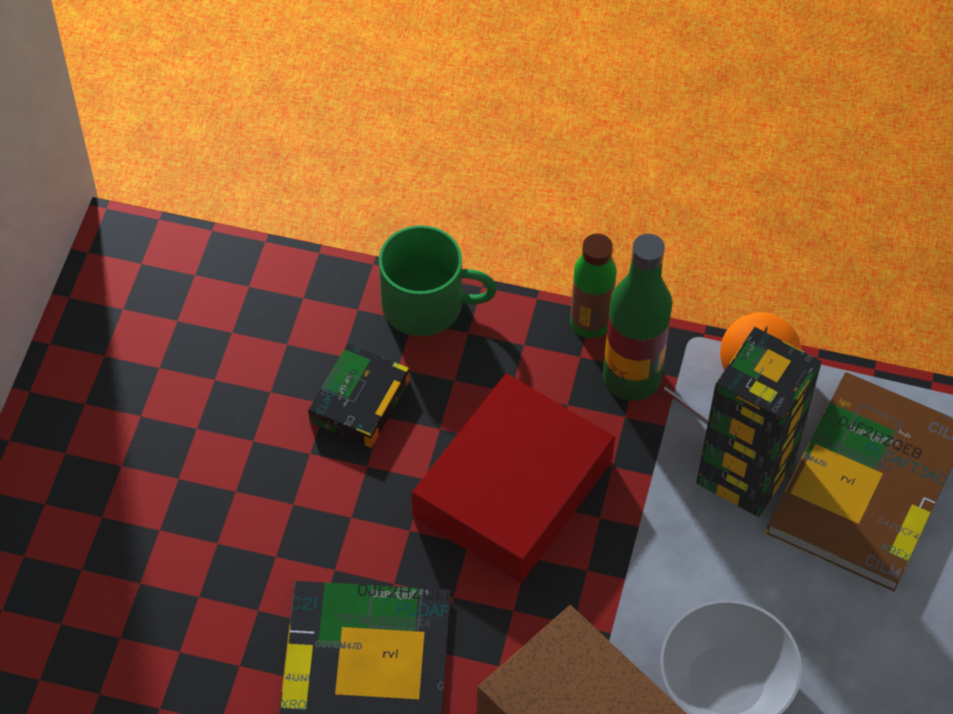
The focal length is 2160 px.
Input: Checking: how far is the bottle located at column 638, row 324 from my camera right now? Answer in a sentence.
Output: The distance between the camera and the bottle located at column 638, row 324 comes out to 6.8 feet.
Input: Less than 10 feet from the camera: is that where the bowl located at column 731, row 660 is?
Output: Yes.
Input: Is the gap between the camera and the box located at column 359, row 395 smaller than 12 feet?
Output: Yes.
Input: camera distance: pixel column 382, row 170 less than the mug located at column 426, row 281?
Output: No.
